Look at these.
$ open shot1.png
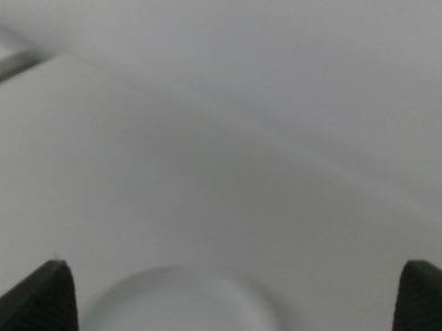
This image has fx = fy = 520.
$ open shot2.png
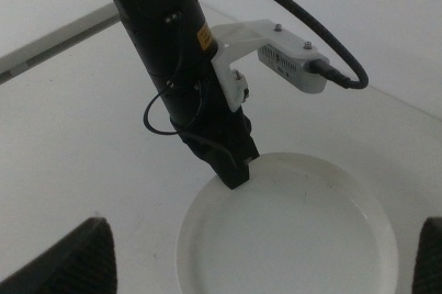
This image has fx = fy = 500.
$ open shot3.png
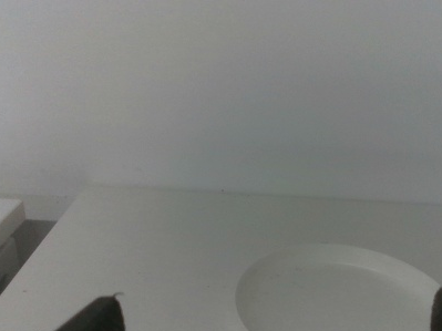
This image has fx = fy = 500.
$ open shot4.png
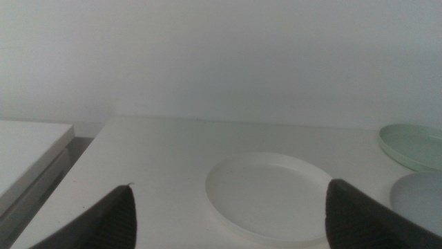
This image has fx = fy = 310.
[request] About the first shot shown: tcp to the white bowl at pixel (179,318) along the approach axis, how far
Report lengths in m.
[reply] 0.324 m.
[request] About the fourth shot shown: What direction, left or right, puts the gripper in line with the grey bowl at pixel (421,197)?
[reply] Right.
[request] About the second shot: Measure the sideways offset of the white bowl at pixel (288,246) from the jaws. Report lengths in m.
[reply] Right by 0.042 m.
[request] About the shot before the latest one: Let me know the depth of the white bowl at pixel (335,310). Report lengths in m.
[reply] 0.439 m.
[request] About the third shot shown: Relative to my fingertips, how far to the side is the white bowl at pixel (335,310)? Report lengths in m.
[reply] Right by 0.060 m.
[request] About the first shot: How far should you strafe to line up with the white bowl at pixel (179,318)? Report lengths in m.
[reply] Left by 0.036 m.
